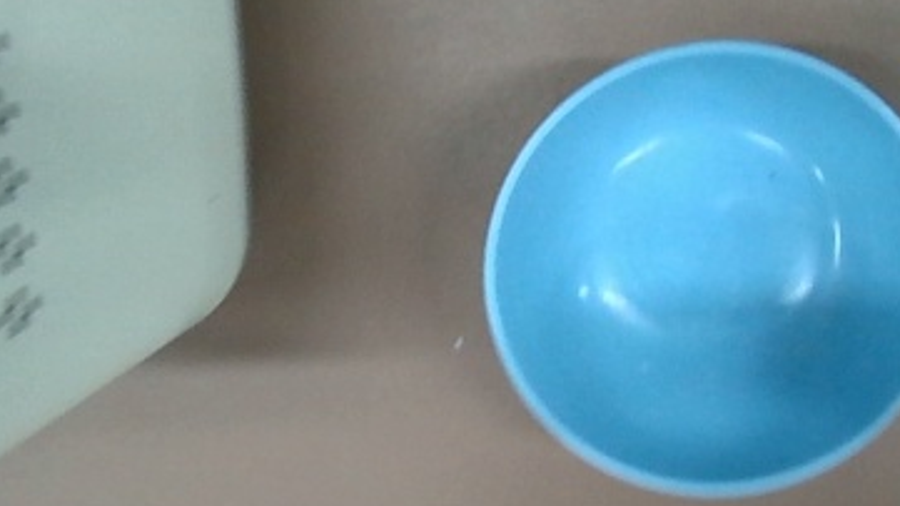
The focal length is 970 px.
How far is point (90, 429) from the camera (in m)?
0.360
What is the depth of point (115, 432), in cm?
35.9
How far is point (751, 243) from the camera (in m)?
0.317
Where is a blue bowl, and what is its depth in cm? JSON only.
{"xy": [719, 257], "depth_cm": 32.0}
